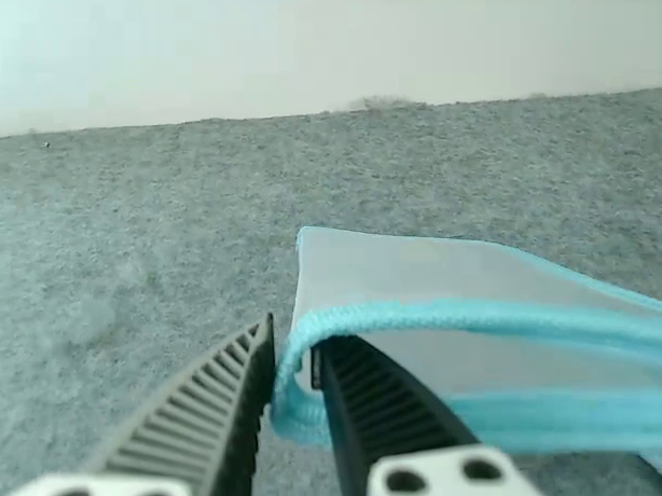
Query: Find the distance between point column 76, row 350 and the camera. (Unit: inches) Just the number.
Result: 10.7
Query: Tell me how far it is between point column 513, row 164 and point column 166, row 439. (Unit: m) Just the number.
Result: 0.352
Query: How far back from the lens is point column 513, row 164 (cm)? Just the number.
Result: 37.6
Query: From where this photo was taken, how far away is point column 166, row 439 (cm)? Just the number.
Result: 8.4
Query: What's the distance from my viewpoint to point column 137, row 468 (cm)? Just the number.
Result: 7.7
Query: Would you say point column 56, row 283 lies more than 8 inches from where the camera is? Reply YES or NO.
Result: YES
